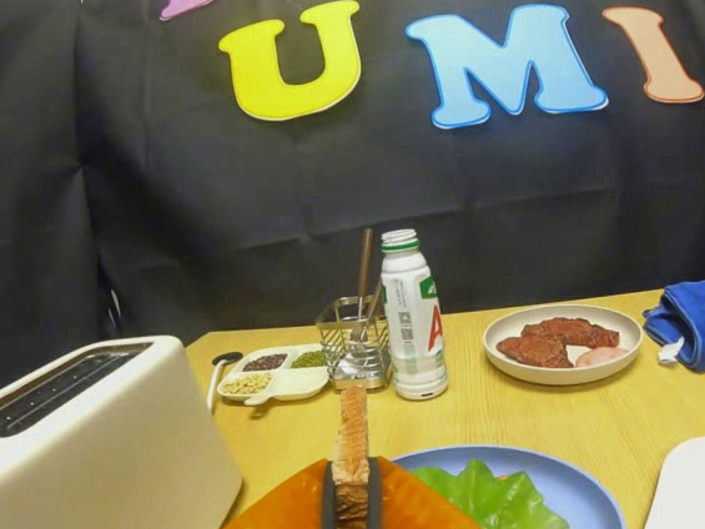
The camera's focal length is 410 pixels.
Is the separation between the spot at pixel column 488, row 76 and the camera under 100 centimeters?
yes
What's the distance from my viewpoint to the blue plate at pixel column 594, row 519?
17.6 centimeters
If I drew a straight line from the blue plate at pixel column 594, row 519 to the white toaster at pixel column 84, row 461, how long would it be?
30.3 centimeters
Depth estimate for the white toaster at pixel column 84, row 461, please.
14.7 centimeters
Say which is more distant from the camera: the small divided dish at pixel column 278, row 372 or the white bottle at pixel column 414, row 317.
the small divided dish
